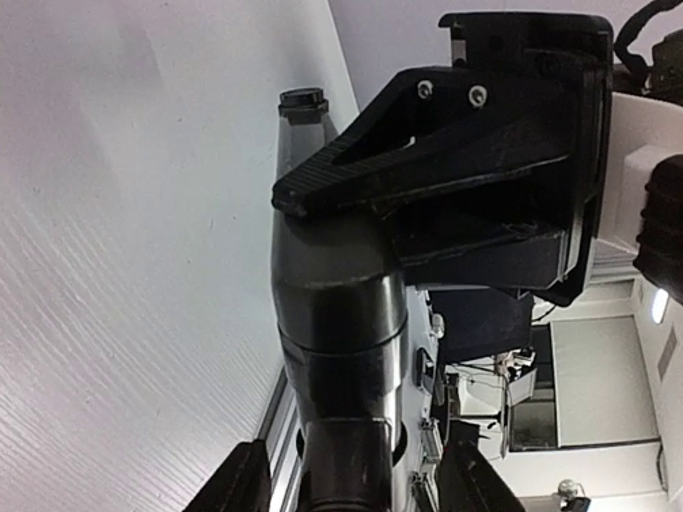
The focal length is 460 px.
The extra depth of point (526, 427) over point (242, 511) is 4522 millimetres.
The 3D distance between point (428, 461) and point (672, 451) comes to 4353 millimetres.
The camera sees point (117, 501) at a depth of 203 millimetres.
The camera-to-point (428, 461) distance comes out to 862 millimetres.
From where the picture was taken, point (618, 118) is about 121 millimetres away.
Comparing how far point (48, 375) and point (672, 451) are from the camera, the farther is point (672, 451).
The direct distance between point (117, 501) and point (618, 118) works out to 280 millimetres.
